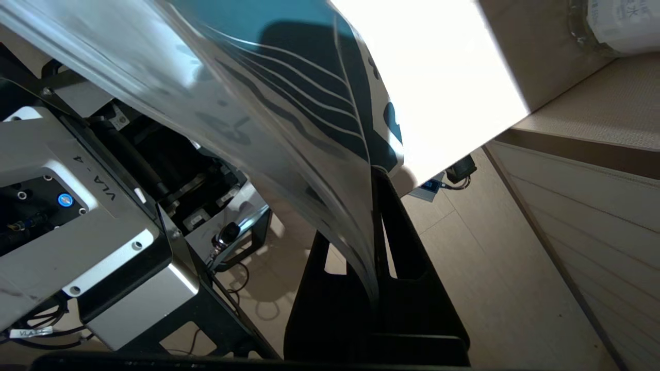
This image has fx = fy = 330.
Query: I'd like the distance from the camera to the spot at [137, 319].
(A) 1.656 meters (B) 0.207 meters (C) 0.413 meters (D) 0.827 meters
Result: (C)
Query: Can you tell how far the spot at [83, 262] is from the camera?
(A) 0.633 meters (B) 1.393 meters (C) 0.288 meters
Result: (C)
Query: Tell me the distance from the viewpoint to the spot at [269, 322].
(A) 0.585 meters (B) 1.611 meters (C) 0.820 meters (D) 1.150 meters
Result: (D)
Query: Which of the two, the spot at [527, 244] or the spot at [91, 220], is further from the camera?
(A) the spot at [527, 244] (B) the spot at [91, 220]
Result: (A)
